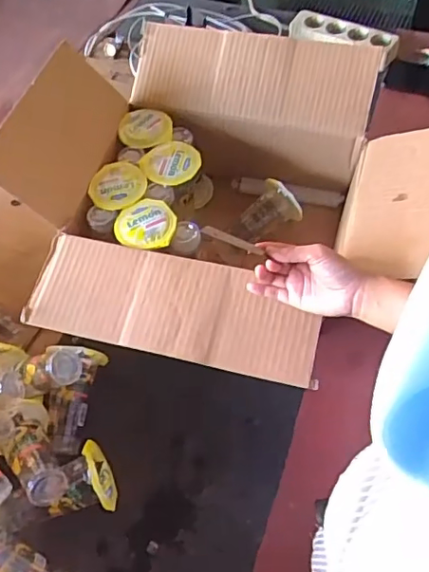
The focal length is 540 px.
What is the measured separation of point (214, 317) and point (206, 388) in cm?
11.9

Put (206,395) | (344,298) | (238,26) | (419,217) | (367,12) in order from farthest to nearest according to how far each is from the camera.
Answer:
(367,12) → (238,26) → (206,395) → (419,217) → (344,298)

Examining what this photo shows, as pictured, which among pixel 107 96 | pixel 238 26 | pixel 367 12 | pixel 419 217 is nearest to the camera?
pixel 419 217

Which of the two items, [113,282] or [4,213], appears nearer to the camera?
[113,282]

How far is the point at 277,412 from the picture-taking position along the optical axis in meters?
0.637

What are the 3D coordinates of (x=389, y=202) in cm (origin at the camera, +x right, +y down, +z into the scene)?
(20.3, -9.7, 62.8)

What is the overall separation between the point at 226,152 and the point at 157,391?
0.366 metres

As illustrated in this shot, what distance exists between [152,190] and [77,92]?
171 millimetres

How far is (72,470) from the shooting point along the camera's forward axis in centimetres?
59.7

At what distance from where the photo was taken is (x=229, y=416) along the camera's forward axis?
64.9 centimetres

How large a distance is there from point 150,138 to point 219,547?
51.7cm

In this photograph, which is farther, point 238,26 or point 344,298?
point 238,26

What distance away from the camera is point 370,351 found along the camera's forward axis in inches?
26.76

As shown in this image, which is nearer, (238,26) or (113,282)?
(113,282)

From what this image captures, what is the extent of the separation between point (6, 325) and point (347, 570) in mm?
529

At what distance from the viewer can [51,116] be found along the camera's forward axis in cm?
69.0

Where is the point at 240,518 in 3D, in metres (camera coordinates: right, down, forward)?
(0.029, 0.255, 0.591)

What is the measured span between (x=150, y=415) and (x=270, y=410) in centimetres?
14.8

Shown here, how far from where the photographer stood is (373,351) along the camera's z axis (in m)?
0.680

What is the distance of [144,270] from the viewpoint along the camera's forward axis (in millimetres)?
616

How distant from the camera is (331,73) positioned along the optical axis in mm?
721

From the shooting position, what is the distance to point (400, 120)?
0.955 m

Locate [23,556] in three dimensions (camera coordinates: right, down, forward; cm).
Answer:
(-19.3, 27.2, 53.9)
